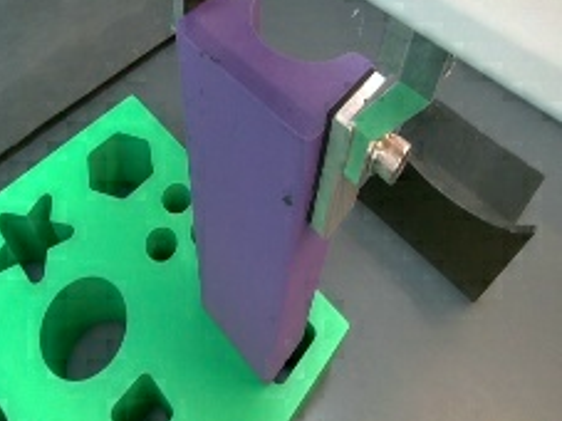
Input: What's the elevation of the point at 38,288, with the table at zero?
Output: 0.049 m.
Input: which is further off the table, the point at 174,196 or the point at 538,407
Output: The point at 174,196.
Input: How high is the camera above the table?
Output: 0.271 m.
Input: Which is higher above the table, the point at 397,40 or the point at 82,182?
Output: The point at 397,40.
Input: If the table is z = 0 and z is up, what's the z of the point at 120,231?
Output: 0.049 m.
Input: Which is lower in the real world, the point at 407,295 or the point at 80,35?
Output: The point at 407,295.
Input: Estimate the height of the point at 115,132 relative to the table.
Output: 0.047 m.
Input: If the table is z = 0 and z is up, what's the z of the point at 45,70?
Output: 0.029 m.
